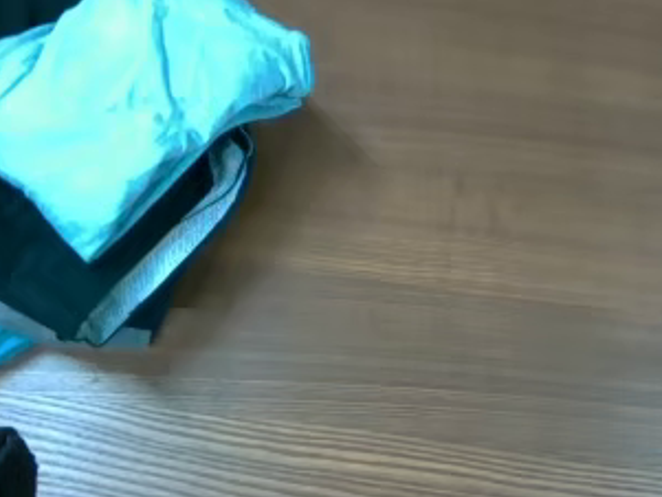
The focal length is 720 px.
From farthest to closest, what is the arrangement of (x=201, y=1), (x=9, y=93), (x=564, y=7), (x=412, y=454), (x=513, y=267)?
(x=564, y=7) > (x=513, y=267) > (x=412, y=454) > (x=201, y=1) > (x=9, y=93)

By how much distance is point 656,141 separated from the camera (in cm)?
63.5

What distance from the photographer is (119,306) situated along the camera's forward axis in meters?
0.461

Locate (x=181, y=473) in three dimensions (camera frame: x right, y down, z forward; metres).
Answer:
(-0.104, 0.157, 0.516)

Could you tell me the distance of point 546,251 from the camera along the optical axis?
0.590m

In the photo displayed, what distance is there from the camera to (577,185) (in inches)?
24.20

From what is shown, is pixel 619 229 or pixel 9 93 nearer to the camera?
pixel 9 93

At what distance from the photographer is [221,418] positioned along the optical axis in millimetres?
531

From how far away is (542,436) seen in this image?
0.536m

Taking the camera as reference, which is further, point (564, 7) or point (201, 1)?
point (564, 7)

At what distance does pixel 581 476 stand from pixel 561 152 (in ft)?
0.901

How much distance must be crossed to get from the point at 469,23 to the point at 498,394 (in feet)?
1.159

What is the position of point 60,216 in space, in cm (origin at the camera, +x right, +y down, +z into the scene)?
(-15.7, -1.9, 42.9)

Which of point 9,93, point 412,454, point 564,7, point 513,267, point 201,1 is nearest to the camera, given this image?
point 9,93

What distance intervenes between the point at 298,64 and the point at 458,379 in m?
0.264

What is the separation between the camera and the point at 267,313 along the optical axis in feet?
1.838

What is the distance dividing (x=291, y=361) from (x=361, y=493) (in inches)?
4.24

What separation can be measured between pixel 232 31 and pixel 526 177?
0.289 metres

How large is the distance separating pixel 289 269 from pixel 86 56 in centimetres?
21.9

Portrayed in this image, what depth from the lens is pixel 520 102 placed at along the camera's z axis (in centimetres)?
64.3

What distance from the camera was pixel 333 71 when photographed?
64.4 centimetres

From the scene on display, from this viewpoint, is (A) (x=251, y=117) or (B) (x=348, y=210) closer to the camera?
(A) (x=251, y=117)

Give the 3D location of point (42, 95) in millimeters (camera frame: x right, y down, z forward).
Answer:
(-174, -93, 441)
